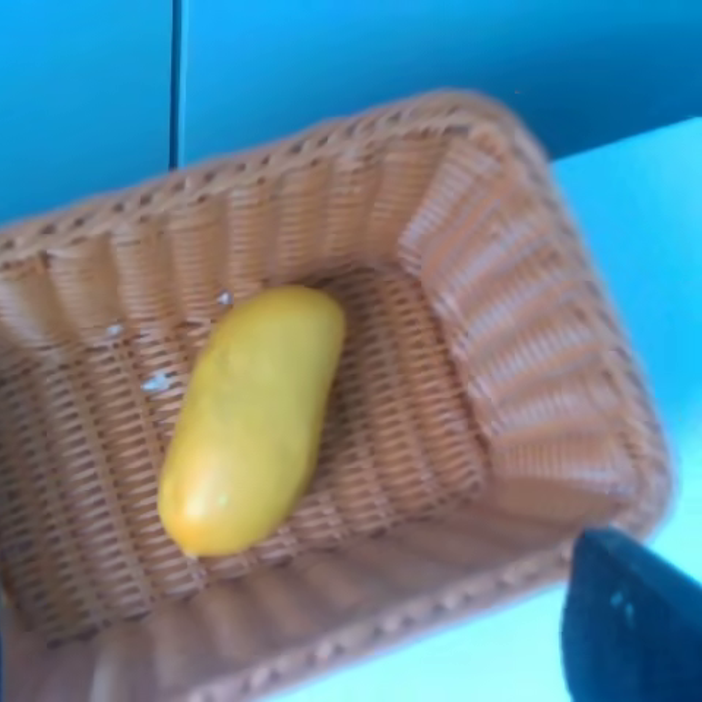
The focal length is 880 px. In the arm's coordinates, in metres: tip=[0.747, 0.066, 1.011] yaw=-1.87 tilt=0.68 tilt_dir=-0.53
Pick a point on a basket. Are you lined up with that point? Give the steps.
Basket: at (631, 438)
Going straight down, the gripper lands at: (137, 585)
Offset right in the picture ≈ 0.176 m
Offset up in the picture ≈ 0.051 m
Picture right, in the arm's axes = (cos(yaw), sin(yaw)) = (cos(-1.87), sin(-1.87)) = (-0.295, -0.956)
Picture up, in the arm's axes = (-sin(yaw), cos(yaw)) = (0.956, -0.295)
Move = offset right * picture right + offset up * picture up = 0.176 * (-0.295, -0.956) + 0.051 * (0.956, -0.295) = (-0.003, -0.183) m
Goal = tip + move = (0.747, 0.066) + (-0.003, -0.183) = (0.744, -0.117) m
Distance to move = sqrt((-0.003)^2 + (-0.183)^2) = 0.183 m
Lined up (within 0.02 m)? 0.183 >= 0.02, so no
